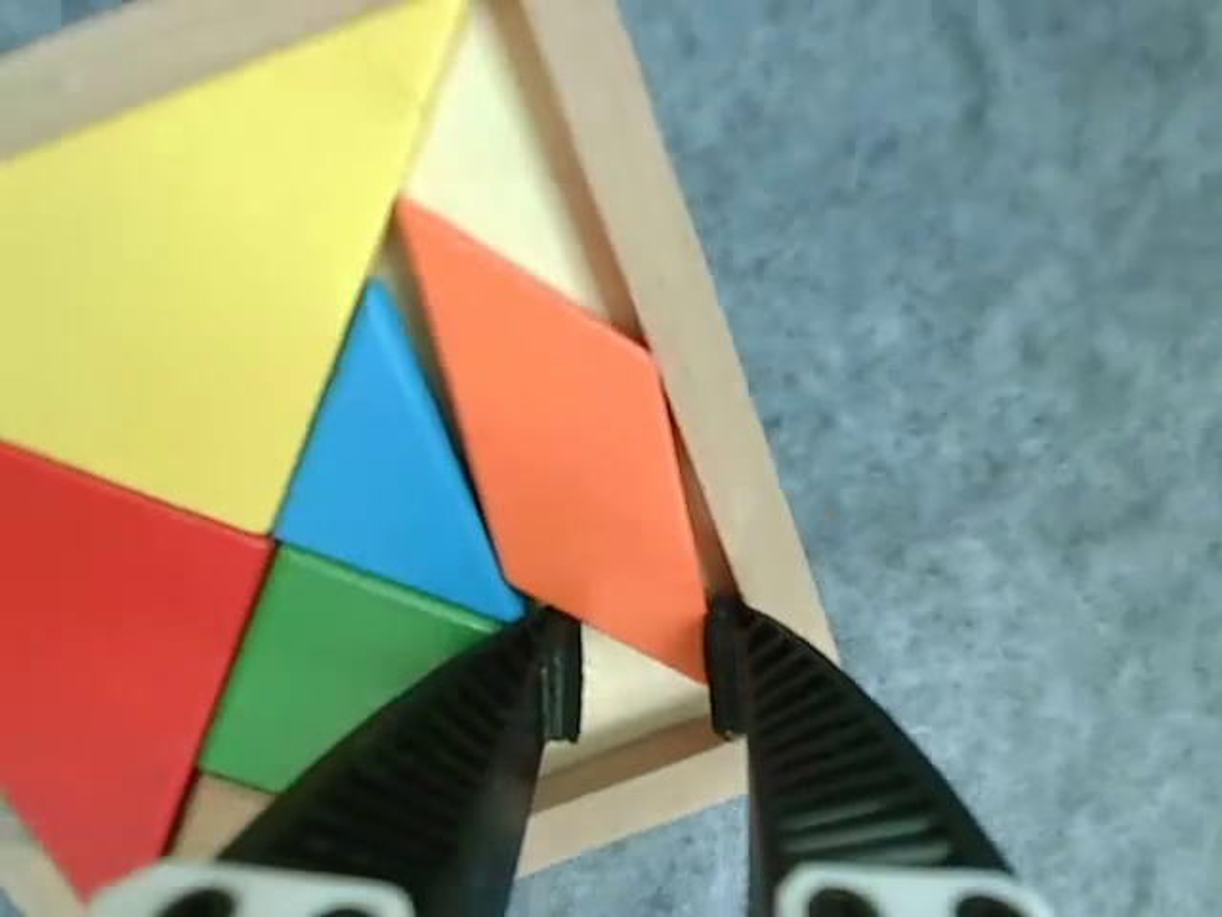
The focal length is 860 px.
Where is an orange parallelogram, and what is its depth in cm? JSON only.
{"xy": [554, 447], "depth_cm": 11.0}
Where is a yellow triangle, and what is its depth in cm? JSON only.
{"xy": [189, 266], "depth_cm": 9.6}
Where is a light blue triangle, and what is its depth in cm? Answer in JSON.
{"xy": [384, 480], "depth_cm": 10.8}
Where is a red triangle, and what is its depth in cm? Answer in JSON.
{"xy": [96, 650], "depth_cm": 11.1}
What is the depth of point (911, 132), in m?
0.107
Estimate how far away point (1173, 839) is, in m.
0.143
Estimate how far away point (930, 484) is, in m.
0.121
